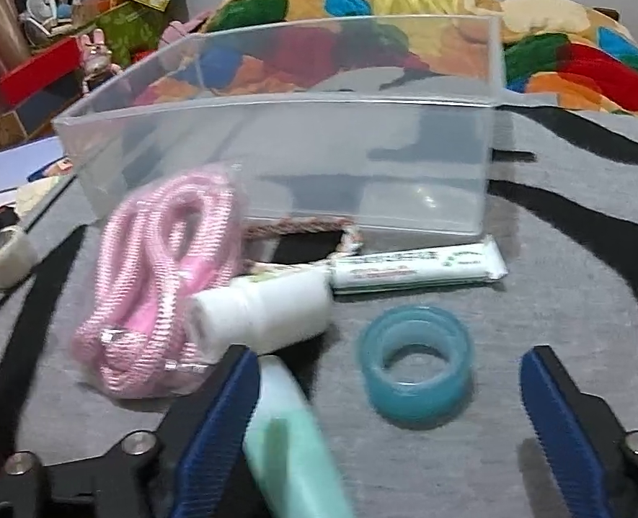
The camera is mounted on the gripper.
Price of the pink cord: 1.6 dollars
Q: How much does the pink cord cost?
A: The pink cord costs 1.6 dollars.
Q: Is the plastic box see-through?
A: Yes, the colourful fabric behind the box shows through it.
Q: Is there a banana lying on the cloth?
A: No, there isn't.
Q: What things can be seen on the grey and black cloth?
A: There is a clear plastic box, a bundle of pink cord, a small white-and-green tube, a blue ring-shaped roll, and a mint green item with a white cap-like piece by it.
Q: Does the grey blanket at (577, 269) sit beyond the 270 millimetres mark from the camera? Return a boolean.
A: false
